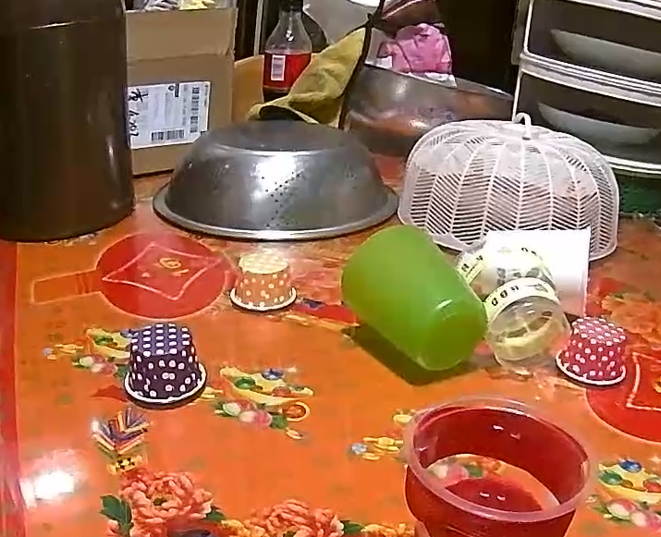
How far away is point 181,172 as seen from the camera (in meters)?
0.68

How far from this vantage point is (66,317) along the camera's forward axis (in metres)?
0.48

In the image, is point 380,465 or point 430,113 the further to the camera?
point 430,113

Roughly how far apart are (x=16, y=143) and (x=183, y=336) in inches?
12.58

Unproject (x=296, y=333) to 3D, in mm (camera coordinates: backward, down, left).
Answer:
(-471, 44, 24)

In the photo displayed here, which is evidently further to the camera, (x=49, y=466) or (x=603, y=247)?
(x=603, y=247)

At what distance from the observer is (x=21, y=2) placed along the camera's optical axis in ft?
1.77

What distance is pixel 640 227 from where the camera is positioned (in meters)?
0.73

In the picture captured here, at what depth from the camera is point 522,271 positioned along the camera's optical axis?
43.6cm

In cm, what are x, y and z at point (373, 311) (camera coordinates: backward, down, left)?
(-43.3, 2.7, -2.7)

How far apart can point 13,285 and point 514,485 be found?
0.43 metres

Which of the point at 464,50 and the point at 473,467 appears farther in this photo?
the point at 464,50

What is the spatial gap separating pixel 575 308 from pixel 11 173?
1.659 ft

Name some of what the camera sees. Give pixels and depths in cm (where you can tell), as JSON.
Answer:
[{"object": "white mesh food cover", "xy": [508, 176]}, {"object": "red cup", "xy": [493, 509]}, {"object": "clear glass", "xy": [525, 311]}, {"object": "green cup", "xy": [414, 297], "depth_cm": 41.3}, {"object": "white paper cup", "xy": [557, 269], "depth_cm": 46.2}, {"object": "brown jug", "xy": [54, 103], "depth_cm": 58.0}]

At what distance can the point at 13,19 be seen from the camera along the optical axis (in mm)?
543

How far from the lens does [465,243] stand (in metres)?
0.60

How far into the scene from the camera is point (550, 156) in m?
0.59

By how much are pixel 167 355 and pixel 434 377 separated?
0.544 feet
